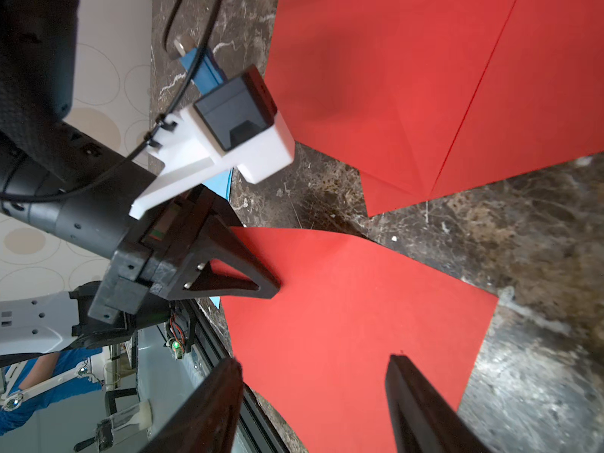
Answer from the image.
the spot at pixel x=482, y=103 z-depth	0.117 m.
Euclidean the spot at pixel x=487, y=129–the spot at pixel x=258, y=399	0.314 m.
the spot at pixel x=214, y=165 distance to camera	0.122 m.
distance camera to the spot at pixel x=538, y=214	0.104 m.
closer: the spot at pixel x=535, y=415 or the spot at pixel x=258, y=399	The spot at pixel x=535, y=415.
